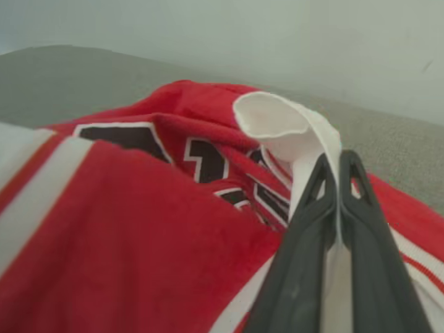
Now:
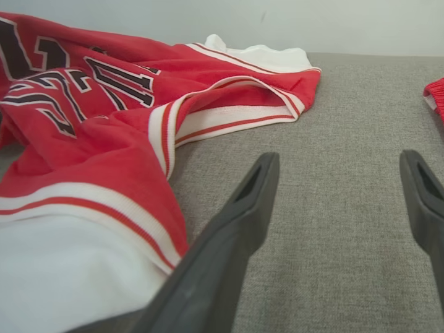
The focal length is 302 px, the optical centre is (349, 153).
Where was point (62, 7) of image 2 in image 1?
[213, 21]
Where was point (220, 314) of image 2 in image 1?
on the gripper
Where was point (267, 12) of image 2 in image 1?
[435, 63]
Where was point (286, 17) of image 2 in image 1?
out of view
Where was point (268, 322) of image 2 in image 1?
out of view
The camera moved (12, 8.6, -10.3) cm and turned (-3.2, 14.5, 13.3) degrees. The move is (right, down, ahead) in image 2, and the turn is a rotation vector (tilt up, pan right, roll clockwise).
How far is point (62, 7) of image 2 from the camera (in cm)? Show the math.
In image 1: (213, 21)
Lens distortion: too large to triangulate
Depth ≈ 51.0 cm
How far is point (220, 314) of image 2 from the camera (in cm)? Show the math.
In image 1: it moves with the camera, so can't triangulate
Depth ≈ 6.5 cm
